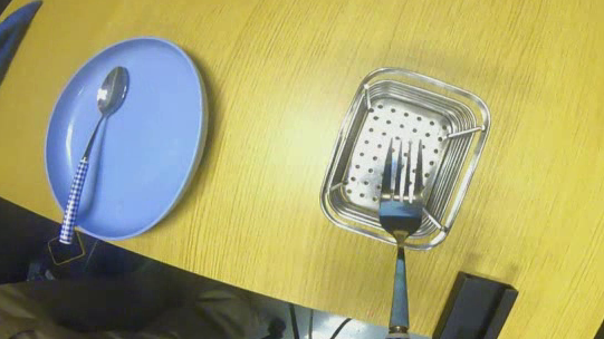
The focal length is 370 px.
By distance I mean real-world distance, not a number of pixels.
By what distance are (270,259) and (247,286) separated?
3.8 cm

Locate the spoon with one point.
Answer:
(93, 147)

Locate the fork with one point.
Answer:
(399, 290)

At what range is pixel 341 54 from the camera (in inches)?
12.05

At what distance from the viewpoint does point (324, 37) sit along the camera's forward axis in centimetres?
31.0

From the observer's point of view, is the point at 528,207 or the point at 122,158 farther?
the point at 122,158

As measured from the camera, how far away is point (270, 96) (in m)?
0.318

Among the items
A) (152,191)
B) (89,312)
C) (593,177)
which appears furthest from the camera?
(89,312)

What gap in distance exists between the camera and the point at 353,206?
27.1 centimetres

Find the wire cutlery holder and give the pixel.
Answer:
[361, 143]

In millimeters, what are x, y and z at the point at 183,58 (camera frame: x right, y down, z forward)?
(-111, -119, 308)

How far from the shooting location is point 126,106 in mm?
344

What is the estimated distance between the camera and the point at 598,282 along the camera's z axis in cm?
24.0

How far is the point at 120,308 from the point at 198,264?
294 millimetres

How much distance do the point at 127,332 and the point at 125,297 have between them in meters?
0.131

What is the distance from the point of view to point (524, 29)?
0.888ft

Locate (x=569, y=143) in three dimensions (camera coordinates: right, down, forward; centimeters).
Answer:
(22.3, -4.1, 25.6)

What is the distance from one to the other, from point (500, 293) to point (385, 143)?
17.4cm

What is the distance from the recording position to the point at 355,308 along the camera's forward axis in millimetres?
295

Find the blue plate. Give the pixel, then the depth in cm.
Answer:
[157,123], 33.5 cm

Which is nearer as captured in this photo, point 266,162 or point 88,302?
point 266,162
